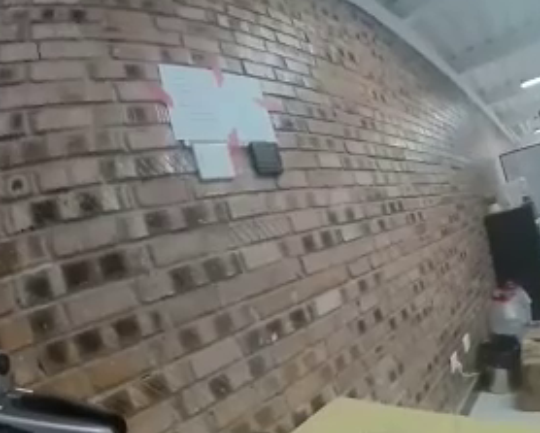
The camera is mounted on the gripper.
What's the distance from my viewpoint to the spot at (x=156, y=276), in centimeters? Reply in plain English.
The camera sees the spot at (x=156, y=276) at a depth of 54.9cm.
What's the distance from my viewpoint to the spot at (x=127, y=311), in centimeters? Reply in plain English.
The camera sees the spot at (x=127, y=311) at a depth of 49.7cm.
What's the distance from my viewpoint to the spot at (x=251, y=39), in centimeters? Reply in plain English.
The camera sees the spot at (x=251, y=39) at a depth of 92.2cm.
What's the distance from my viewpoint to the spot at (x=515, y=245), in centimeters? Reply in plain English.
The camera sees the spot at (x=515, y=245) at a depth of 180.3cm.
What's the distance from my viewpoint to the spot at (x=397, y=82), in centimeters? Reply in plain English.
The camera sees the spot at (x=397, y=82) at a depth of 156.1cm.
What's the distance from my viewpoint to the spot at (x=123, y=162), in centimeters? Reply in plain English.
The camera sees the spot at (x=123, y=162) at a depth of 58.4cm.
